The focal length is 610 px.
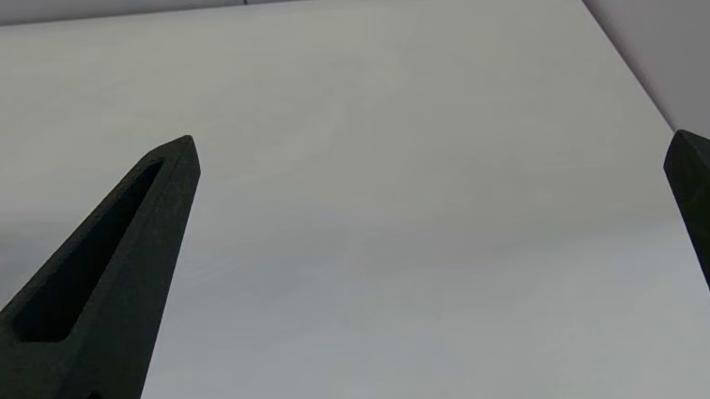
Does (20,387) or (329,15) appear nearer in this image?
(20,387)

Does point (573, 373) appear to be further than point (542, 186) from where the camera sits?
No

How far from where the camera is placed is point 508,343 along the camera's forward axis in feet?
1.033

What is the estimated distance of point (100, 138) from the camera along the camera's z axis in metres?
0.508

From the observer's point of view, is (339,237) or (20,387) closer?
(20,387)

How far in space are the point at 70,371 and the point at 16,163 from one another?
482mm

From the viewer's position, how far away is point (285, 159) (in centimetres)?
45.9

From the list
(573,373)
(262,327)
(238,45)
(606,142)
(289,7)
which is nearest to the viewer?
(573,373)

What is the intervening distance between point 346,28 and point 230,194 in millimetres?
272

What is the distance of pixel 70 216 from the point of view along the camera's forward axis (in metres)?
0.431

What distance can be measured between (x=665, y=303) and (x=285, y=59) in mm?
399

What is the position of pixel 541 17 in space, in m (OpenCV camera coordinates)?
(0.190, -0.186, 0.605)

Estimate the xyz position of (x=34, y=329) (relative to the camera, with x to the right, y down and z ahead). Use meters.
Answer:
(-0.043, 0.017, 0.082)

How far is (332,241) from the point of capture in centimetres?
38.6

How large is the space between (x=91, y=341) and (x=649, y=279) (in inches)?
12.85

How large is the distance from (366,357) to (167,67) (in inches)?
15.72

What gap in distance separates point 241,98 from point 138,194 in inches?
17.40

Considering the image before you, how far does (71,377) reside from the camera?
7.4 centimetres

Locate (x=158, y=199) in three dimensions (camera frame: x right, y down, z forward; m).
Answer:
(-0.033, 0.000, 0.104)

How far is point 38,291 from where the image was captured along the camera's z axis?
0.084 metres

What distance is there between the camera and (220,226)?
408 mm

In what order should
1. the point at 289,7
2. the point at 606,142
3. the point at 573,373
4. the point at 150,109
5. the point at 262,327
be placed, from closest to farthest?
the point at 573,373 → the point at 262,327 → the point at 606,142 → the point at 150,109 → the point at 289,7

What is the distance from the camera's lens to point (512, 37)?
578 millimetres
